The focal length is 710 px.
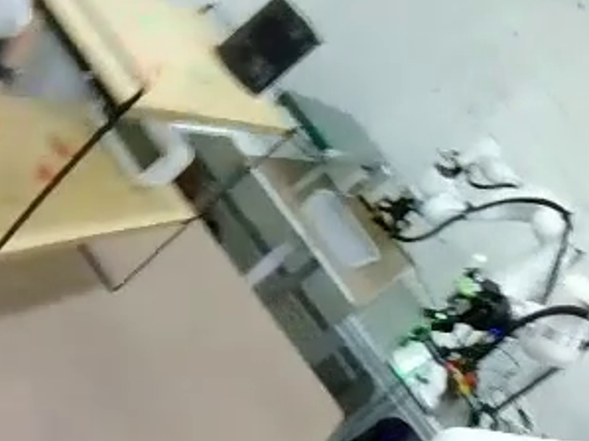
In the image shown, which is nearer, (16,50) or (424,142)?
(16,50)

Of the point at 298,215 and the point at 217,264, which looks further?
the point at 298,215

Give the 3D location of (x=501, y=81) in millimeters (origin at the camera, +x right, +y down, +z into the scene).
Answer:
(1078, -753, 3634)

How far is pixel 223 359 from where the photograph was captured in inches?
43.15

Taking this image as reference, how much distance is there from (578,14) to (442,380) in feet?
7.431

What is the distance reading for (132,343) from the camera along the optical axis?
3.059ft

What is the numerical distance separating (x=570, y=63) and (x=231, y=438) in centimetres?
317.9

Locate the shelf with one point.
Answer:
(146, 50)

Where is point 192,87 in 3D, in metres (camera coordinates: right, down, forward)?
(-0.097, -0.128, 0.672)

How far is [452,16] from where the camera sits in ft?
12.071

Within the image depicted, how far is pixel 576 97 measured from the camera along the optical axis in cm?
351.7

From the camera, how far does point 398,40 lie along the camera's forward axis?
3.774m

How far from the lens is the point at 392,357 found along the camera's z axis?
2256mm

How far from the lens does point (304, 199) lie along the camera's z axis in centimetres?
240.1

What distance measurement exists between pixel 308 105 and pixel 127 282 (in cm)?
152.0

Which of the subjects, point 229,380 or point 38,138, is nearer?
point 38,138

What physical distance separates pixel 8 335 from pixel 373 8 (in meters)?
3.392

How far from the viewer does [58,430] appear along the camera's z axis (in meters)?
0.716
